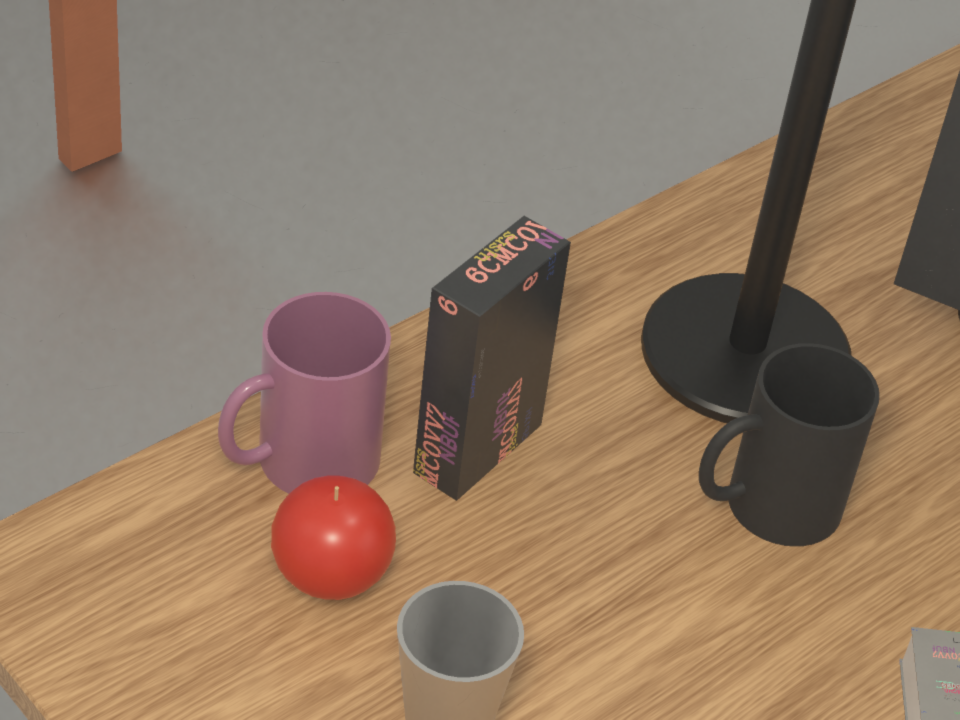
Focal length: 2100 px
how far apart the mug at x=315, y=407 and the cup at x=457, y=647
No need to be exact.

0.2 m.

The surface at x=862, y=148: how much farther than the cup at x=457, y=647? No need to be exact.

0.5 m.

Which one is less deep in the scene, the box at x=489, y=355 or the surface at x=247, y=362?

The box at x=489, y=355.

the depth at the mug at x=315, y=407? No need to be exact.

1.3 m.

Guess how far the surface at x=853, y=327 is from the lens. No need to be exact.

1.6 m.

Say the depth of the surface at x=830, y=416. No need to be exact.

1.4 m.

Judging from the image, how far is the surface at x=830, y=416 from the surface at x=826, y=89? No need to be exact.

0.2 m.

